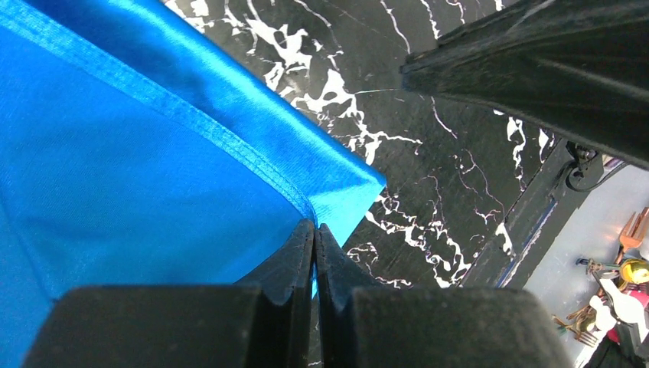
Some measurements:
Q: how far away is the spot at 54,235 from the camera in this shot
(in meters) Return JSON.
A: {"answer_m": 0.139}
Q: Going by depth from the camera, is the spot at 375,62 the nearer one relative to the spot at 311,267? Return JSON.
A: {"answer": false}
Q: Depth to the spot at 66,116, please. (in meters) Return JSON.
A: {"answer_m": 0.123}
Q: is the spot at 141,220 closer than 0.2 metres to the camera
Return JSON.
A: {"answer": true}
Q: From where this photo was taken, how far away is the spot at 213,52, in meters? Return JSON.
A: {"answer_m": 0.146}
Q: Can you tell how far the spot at 89,171 is from the camera, in meters? Return JSON.
A: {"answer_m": 0.133}
Q: How far apart, point to point, are the spot at 89,171 and the spot at 66,116, in meters? Return JSON.
A: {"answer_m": 0.023}
